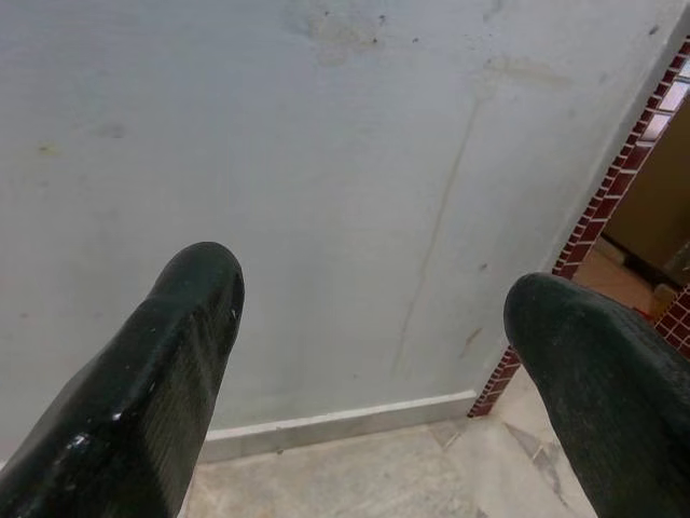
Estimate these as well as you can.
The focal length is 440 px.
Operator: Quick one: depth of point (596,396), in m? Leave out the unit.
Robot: 0.071
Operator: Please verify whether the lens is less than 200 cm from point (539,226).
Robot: Yes.
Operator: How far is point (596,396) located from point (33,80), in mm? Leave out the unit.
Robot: 545
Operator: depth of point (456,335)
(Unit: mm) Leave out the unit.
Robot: 913
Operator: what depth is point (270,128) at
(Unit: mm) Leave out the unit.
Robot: 535
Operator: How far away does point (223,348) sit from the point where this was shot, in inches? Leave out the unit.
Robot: 3.4
